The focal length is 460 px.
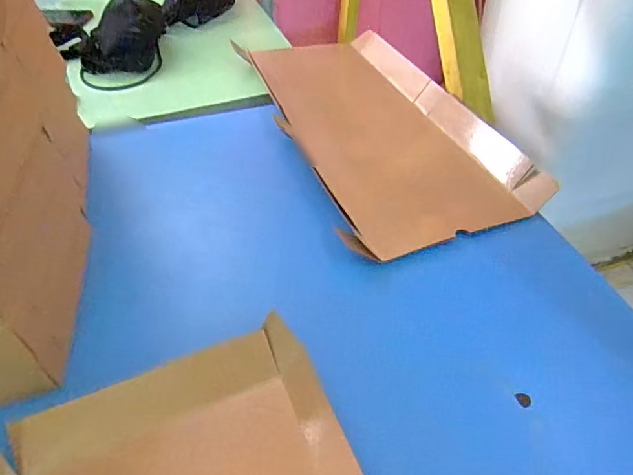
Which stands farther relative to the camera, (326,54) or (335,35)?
(335,35)

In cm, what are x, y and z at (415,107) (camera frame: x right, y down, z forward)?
(17.2, -22.3, 77.4)

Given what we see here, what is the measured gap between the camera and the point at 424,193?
23.94 inches

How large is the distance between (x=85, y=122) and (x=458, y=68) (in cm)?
61.8

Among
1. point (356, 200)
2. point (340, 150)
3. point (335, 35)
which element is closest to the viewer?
point (356, 200)

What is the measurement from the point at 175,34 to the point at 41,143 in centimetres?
63.0

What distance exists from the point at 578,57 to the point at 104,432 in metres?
1.044

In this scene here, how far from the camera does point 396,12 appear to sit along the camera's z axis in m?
1.167

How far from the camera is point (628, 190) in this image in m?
1.324

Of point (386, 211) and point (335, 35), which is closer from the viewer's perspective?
point (386, 211)

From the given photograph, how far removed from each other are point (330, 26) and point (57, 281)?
97.0 cm

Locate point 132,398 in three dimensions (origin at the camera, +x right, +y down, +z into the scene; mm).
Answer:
(-160, 141, 413)

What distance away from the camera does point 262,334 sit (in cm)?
44.3

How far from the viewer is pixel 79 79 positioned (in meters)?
0.892

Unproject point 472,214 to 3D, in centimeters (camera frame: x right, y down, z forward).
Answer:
(20.2, -3.0, 57.7)

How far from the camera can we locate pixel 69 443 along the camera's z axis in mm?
392

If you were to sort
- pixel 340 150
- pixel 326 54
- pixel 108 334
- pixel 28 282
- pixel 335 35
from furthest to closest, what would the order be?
pixel 335 35, pixel 326 54, pixel 340 150, pixel 108 334, pixel 28 282

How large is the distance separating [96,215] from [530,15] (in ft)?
3.104

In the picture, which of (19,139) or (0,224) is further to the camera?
(19,139)

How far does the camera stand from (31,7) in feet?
1.956

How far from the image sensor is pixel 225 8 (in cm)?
110.0

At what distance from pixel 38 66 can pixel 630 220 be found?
4.994 feet

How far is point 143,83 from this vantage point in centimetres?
89.6
